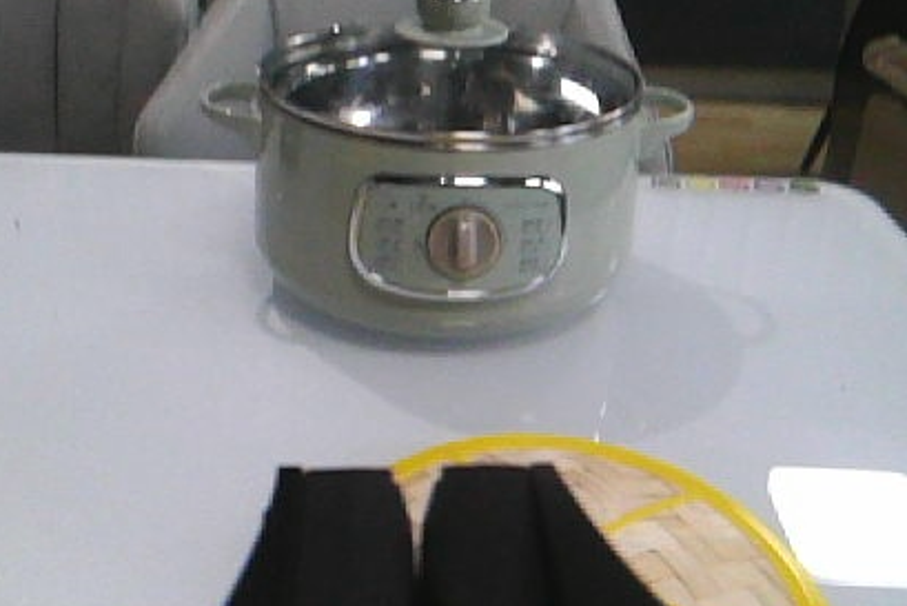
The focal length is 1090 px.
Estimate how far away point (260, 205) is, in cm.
67.6
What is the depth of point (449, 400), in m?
0.610
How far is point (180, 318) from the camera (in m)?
0.680
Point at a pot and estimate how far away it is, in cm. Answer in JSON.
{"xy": [449, 172], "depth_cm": 58.4}
